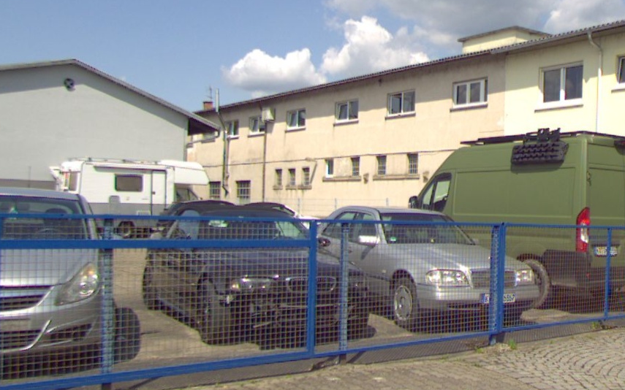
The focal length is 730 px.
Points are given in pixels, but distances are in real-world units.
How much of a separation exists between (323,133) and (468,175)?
24.8 m

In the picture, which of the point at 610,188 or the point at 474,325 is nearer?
the point at 474,325

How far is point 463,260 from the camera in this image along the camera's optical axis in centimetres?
815

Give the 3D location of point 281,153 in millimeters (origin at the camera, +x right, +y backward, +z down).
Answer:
(-1559, -39918, -2163)

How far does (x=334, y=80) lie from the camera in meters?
34.5

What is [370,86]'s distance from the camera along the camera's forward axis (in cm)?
3326

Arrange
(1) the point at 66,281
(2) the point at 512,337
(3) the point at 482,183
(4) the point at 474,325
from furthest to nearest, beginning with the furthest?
(3) the point at 482,183 > (4) the point at 474,325 > (2) the point at 512,337 > (1) the point at 66,281

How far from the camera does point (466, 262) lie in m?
8.22

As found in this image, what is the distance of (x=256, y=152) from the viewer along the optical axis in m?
42.2

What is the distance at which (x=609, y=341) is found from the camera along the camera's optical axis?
7.65 metres

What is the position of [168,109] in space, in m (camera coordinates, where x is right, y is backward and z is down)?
(-6.61, -35.90, -3.87)

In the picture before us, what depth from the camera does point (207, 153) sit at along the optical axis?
4787 centimetres

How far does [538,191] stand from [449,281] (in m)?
3.04

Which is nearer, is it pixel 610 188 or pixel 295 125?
pixel 610 188

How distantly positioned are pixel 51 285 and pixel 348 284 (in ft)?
9.61

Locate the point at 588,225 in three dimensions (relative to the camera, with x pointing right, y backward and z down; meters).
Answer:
(3.28, -8.25, 0.35)

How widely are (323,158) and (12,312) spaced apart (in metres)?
30.7

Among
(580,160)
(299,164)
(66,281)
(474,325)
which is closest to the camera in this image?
(66,281)

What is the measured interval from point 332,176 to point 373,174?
3.23 meters

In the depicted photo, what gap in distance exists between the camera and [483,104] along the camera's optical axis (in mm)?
27018

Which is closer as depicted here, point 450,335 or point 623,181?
point 450,335

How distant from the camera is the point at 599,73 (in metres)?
22.5

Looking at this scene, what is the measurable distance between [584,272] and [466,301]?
1485mm
